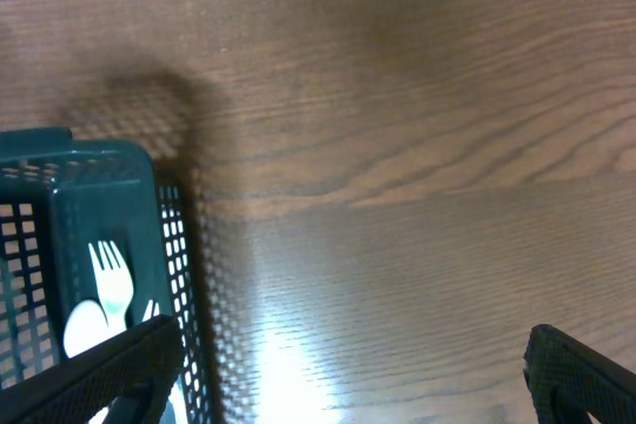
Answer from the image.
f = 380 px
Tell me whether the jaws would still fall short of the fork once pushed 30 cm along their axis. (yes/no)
No

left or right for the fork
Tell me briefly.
Confirmed: left.

